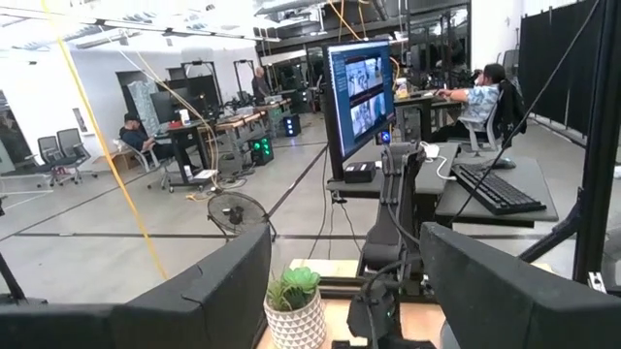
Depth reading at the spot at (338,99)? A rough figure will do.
1.1 m
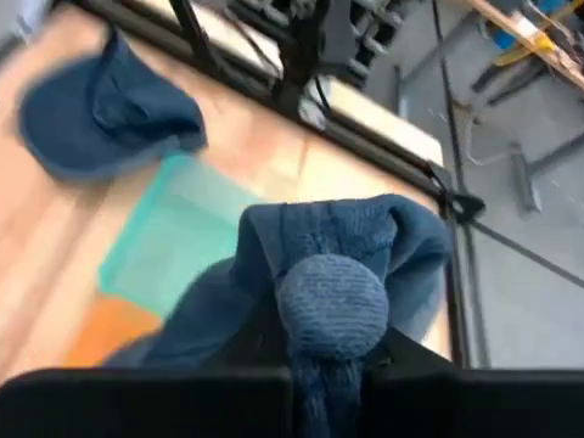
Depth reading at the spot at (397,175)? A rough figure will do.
0.8 m
